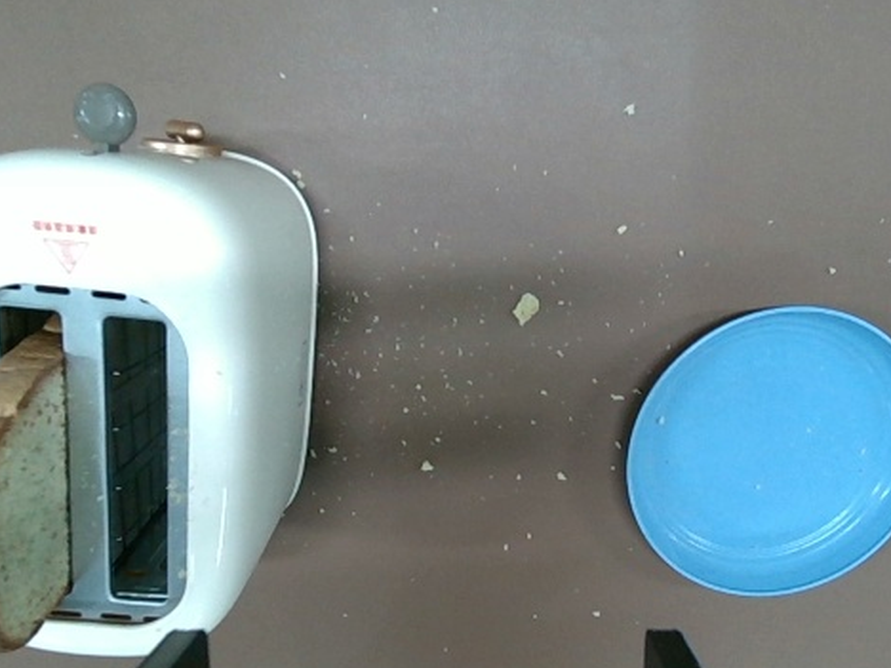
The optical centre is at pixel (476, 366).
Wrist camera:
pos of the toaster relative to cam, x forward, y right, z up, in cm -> (28.3, -11.9, 4.4)
